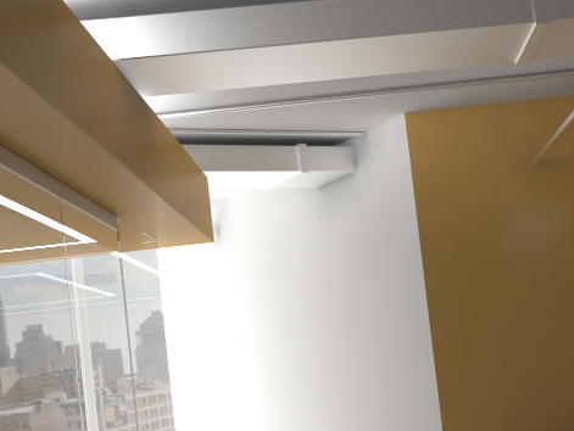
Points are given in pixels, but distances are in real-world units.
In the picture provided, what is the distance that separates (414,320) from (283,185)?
102 inches

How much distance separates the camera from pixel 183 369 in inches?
712

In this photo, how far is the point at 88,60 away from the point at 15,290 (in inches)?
56.2

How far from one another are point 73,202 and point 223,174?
4451mm

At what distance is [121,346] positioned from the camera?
8.84 m

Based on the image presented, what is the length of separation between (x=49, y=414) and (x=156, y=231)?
388 cm

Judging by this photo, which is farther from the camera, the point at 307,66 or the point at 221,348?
the point at 221,348

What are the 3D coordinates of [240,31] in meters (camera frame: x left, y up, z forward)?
(0.31, 1.25, 7.55)

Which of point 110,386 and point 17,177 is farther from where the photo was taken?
point 110,386

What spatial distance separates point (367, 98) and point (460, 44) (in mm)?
3277

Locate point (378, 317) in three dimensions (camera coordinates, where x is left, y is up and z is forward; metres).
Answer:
(-1.06, -1.18, 12.46)

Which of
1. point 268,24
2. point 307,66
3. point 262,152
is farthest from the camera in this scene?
point 262,152

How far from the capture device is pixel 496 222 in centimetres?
1162

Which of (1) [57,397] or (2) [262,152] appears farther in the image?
(2) [262,152]

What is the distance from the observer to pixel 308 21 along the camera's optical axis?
24.7 feet

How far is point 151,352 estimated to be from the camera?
1000 centimetres

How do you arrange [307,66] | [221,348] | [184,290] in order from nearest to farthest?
[307,66] < [221,348] < [184,290]

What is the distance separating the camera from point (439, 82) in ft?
35.1

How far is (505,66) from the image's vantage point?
33.9 feet

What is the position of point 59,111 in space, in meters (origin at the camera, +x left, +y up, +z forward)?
(1.17, 0.53, 5.82)

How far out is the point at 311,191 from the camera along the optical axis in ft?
45.4

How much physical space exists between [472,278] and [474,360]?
897 mm

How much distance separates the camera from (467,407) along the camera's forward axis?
11.4m
